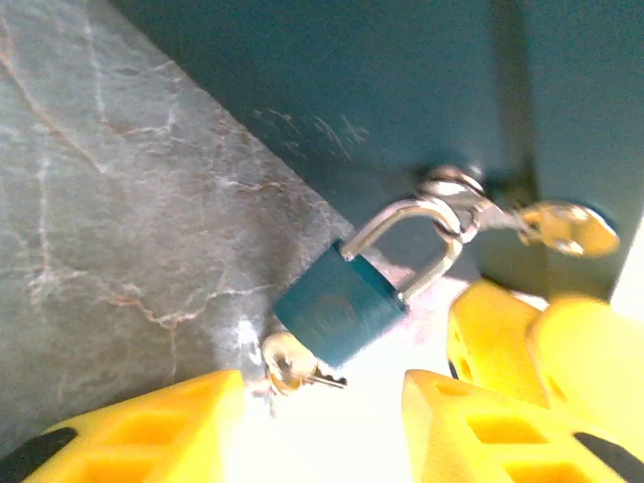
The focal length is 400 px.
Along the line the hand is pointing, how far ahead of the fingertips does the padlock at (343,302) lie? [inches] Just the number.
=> 0.2
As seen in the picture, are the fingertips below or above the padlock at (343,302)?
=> below
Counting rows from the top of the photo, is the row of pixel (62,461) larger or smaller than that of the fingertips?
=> larger
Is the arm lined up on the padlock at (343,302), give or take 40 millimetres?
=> yep
